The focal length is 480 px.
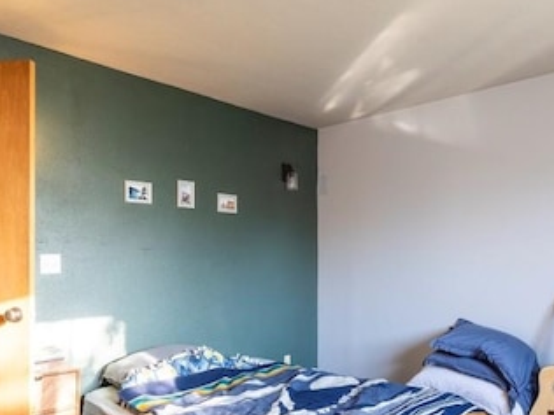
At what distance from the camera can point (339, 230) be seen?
4.44 meters

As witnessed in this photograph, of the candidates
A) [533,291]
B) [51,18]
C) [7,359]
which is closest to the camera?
[7,359]

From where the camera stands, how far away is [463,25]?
8.28 feet

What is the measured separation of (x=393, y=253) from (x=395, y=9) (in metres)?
2.13

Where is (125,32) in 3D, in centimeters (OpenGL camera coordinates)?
(-81, 94, -278)

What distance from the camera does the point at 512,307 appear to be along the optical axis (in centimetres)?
323

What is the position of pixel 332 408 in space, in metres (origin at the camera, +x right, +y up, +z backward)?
(0.30, -1.07, -2.43)

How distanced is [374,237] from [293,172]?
942 mm

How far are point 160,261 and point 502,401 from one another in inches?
96.0

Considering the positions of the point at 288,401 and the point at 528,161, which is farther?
the point at 528,161

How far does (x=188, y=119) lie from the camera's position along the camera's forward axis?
369 centimetres

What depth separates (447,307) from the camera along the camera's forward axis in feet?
11.8

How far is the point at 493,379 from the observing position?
278cm

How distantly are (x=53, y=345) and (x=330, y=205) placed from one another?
2602 mm

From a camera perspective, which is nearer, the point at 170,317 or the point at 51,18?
the point at 51,18

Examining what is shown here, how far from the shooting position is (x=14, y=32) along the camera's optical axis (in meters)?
2.83

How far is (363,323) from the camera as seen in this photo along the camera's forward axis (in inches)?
164

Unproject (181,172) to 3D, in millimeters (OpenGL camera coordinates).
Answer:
(-680, 241, -3621)

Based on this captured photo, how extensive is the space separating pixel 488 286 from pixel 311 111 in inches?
79.3

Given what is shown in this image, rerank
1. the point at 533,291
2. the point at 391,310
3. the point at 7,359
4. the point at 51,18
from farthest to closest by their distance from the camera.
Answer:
1. the point at 391,310
2. the point at 533,291
3. the point at 51,18
4. the point at 7,359

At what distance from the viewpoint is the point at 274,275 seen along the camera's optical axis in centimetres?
420

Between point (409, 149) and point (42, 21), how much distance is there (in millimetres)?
2672

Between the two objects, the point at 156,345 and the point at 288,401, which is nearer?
the point at 288,401
